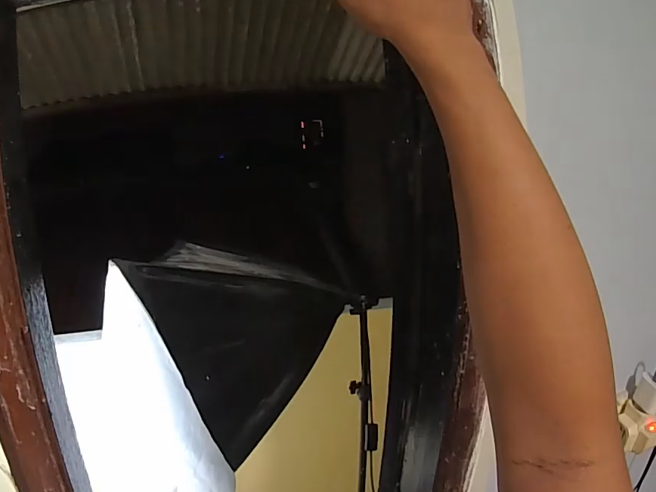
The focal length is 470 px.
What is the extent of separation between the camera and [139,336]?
617 millimetres

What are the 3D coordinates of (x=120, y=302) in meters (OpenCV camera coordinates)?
(-0.298, 0.078, 0.620)

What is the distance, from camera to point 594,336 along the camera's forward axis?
0.23m

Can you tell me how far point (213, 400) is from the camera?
0.71 metres

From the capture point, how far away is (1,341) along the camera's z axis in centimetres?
29.5

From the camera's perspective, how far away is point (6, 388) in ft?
0.99

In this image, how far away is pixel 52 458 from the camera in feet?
1.06

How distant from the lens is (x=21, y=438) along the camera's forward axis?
0.31 m

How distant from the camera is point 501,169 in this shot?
0.25m

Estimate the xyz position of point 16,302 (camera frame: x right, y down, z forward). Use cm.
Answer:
(-24.1, 3.8, 30.0)

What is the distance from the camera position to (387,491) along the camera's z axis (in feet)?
1.92
